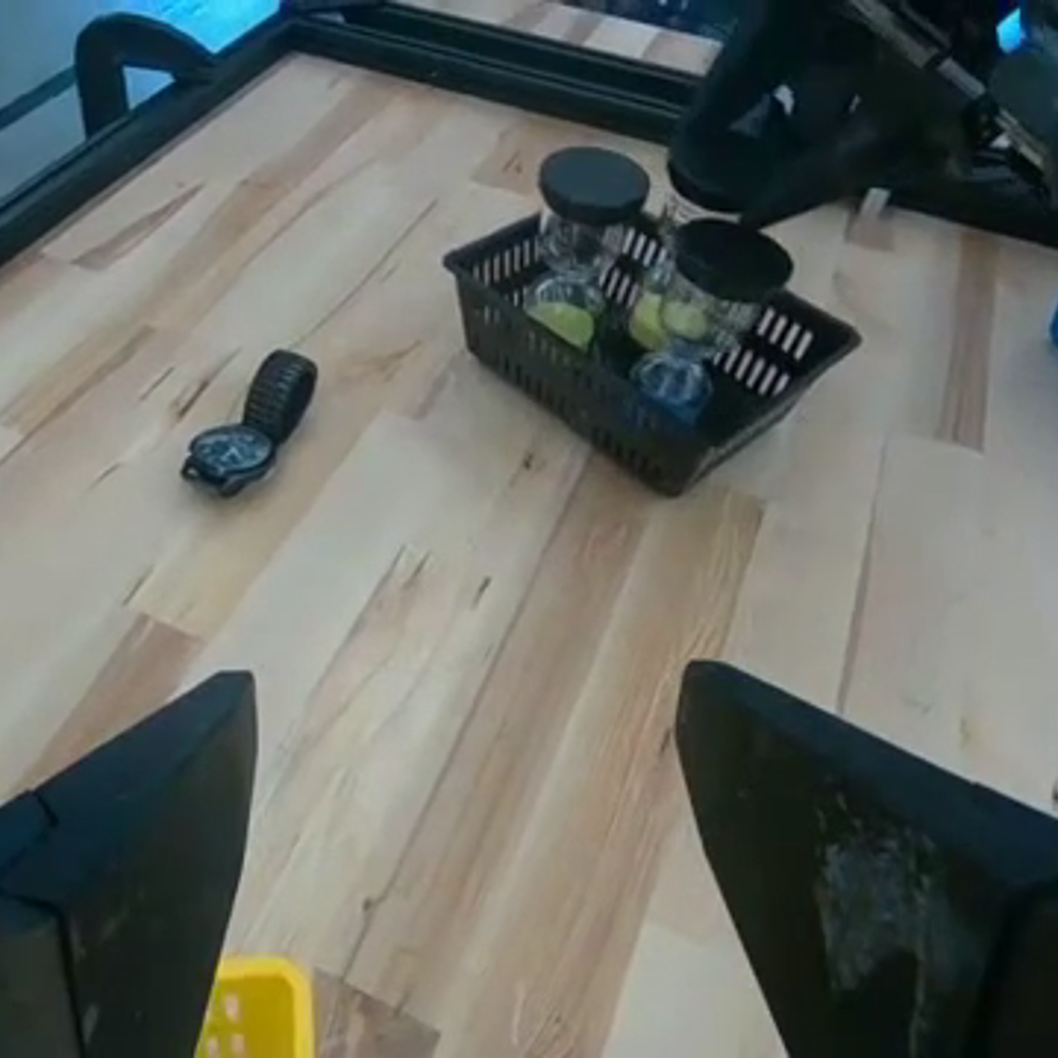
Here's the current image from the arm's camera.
Question: what's the real distance the watch located at (230, 451) to the black lid located at (598, 186)
Report lengths in inches.
Answer: It comes to 7.4 inches.

Question: Before I do anything, I need to know how wide the black lid located at (598, 186) is. Report lengths in inches.
Answer: It's about 1.7 inches across.

